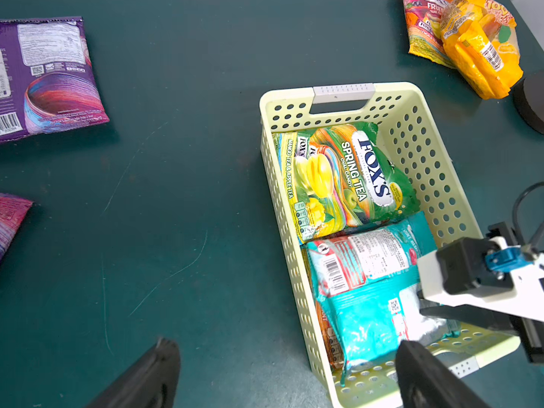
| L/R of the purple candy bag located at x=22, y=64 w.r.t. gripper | Left. |
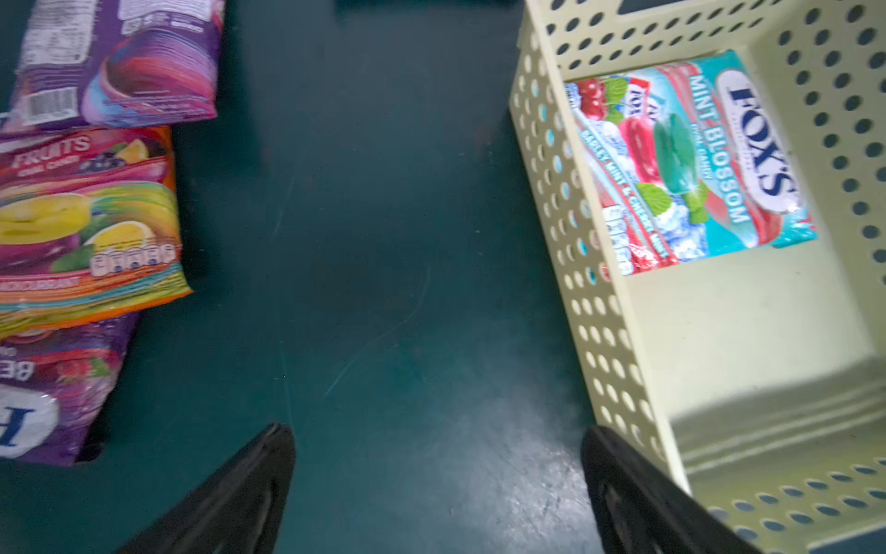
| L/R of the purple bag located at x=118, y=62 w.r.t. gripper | Left. |
